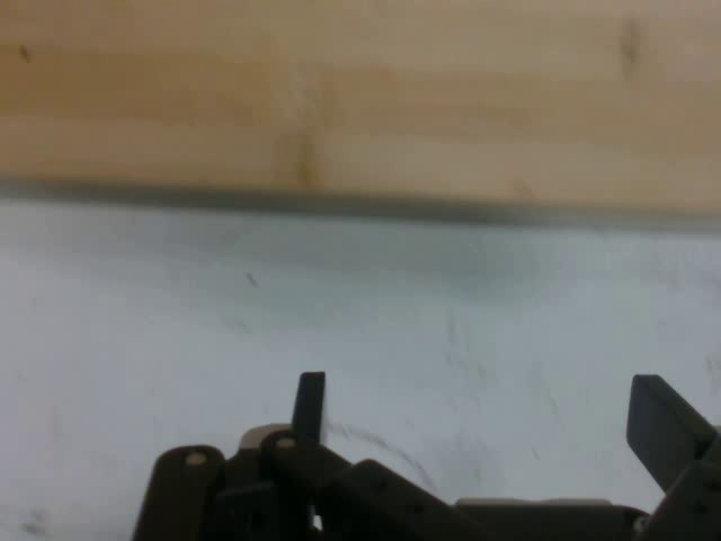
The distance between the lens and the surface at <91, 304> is 27.3 cm.
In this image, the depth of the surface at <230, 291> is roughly 27.7 cm.
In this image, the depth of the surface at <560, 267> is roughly 28.3 cm.
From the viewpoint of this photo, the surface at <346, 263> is 28.0 cm away.
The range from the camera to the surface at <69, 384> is 26.9 cm.
